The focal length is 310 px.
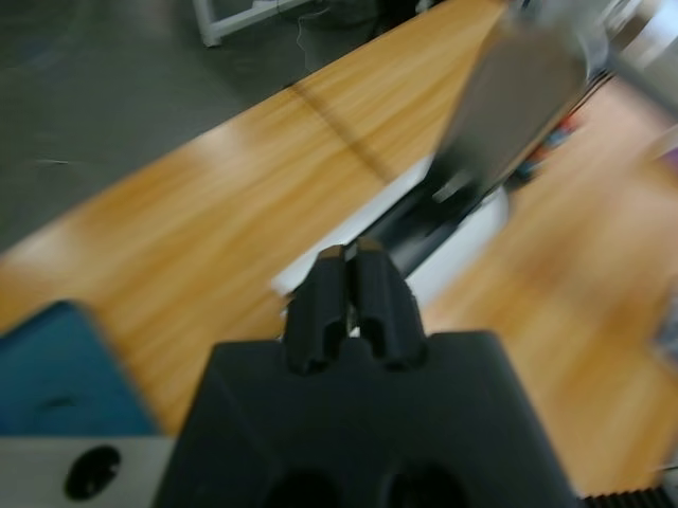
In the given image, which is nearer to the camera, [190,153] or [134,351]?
[134,351]

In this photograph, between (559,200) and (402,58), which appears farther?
(402,58)

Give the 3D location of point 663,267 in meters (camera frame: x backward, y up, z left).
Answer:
(-0.480, 0.011, -0.496)

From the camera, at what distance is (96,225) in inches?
17.49

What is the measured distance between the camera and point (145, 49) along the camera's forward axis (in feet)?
4.924

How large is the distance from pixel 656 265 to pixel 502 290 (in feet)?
0.861

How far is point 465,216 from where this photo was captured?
23.2 centimetres

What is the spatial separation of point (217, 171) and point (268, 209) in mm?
101

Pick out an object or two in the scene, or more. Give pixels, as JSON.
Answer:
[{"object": "raised lever", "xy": [520, 95]}]

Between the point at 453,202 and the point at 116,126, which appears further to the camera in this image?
the point at 116,126

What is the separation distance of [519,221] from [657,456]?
359 mm

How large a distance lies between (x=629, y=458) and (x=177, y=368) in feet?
1.921

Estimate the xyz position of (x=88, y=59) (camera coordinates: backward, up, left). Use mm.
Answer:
(-1461, 1030, 1235)

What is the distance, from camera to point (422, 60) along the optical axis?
584 millimetres

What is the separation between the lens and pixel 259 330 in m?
0.417

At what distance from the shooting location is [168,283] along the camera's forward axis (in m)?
0.428

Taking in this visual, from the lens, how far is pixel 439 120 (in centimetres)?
54.3

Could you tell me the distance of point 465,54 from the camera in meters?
0.598
